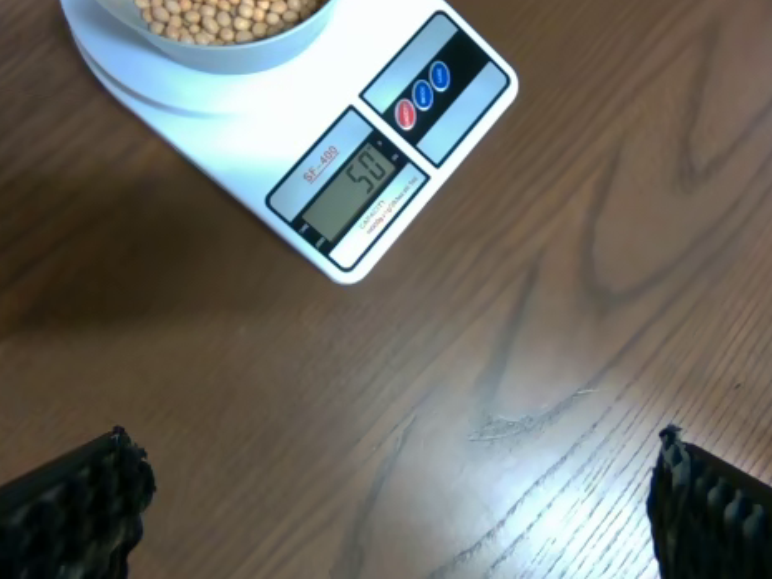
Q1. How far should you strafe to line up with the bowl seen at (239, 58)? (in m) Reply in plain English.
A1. Measured sideways from the fingers, the position of the bowl seen at (239, 58) is 0.068 metres to the left.

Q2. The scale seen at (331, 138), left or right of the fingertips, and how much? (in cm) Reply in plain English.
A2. Taken left-right from the claw, the scale seen at (331, 138) is located 3.6 centimetres to the left.

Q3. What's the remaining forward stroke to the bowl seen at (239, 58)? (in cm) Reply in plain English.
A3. To be level with the bowl seen at (239, 58), the gripper must still advance 16.9 centimetres.

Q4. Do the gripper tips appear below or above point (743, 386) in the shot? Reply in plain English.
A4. In the shot, the gripper tips are below point (743, 386).

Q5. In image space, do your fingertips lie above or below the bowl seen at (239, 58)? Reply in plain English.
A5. In the photo, the fingertips are below the bowl seen at (239, 58).

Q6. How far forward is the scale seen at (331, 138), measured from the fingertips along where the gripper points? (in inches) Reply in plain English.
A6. Depth-wise, along the approach, the scale seen at (331, 138) lies in front of the fingers by 8.1 inches.

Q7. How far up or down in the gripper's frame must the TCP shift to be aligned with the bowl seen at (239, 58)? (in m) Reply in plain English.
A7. The TCP, moving up or down in the end effector's frame to center on the bowl seen at (239, 58), needs to go 0.057 metres up.

